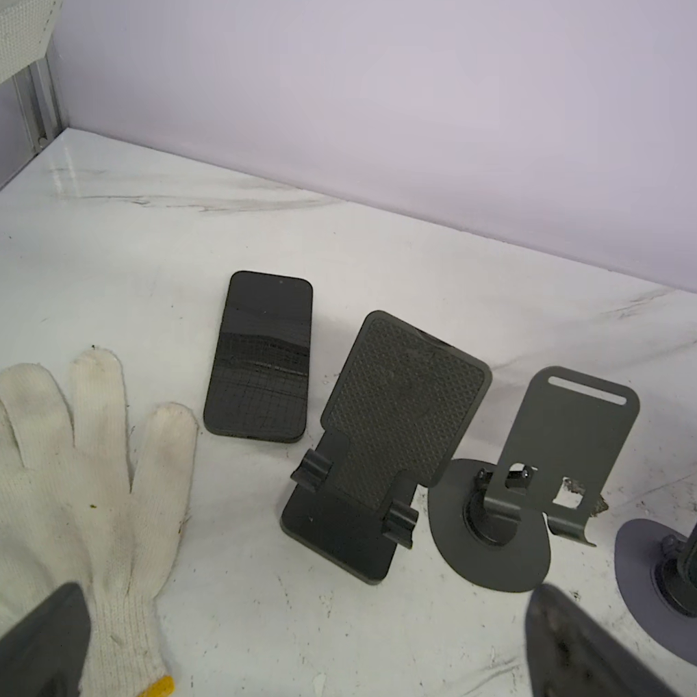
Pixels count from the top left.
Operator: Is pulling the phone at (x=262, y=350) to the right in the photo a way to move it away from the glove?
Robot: yes
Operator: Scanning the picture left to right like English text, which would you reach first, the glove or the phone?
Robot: the glove
